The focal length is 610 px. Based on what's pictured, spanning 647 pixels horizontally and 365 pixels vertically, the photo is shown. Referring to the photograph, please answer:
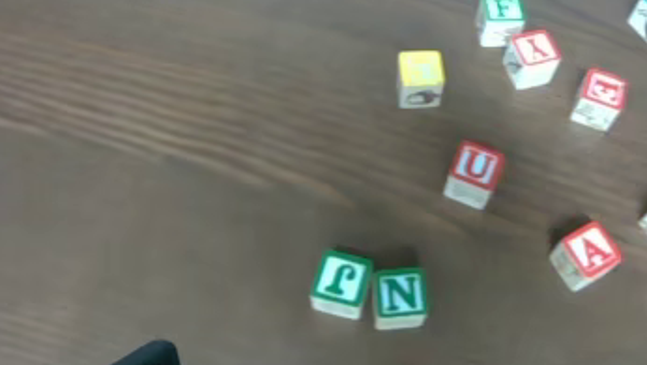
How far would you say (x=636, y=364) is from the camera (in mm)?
359

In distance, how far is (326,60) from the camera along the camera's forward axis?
1.554 ft

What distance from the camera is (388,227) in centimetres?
40.9

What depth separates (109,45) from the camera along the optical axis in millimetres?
487

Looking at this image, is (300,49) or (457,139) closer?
(457,139)

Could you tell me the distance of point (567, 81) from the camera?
0.455 m

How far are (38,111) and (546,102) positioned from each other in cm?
36.9

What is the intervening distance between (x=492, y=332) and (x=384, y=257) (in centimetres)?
8.4

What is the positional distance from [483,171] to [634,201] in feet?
0.397

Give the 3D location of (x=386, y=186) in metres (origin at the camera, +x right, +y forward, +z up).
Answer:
(0.045, 0.423, -0.002)

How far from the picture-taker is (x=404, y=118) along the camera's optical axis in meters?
0.447

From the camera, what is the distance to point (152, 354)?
9.6 centimetres

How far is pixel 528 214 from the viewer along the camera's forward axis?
40.7 cm

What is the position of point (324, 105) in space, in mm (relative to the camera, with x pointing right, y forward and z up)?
(2, 455, 57)

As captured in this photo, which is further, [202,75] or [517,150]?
[202,75]

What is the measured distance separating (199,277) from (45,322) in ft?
0.293

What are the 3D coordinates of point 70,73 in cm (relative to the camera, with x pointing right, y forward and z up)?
(-18.1, 47.7, 8.0)

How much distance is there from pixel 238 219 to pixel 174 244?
42mm

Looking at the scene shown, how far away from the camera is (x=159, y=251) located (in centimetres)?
41.1

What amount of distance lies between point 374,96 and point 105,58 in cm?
20.2

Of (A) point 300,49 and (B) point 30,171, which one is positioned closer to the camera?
(B) point 30,171

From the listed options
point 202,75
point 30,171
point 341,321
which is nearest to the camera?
point 341,321

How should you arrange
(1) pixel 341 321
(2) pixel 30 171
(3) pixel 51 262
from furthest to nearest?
(2) pixel 30 171
(3) pixel 51 262
(1) pixel 341 321
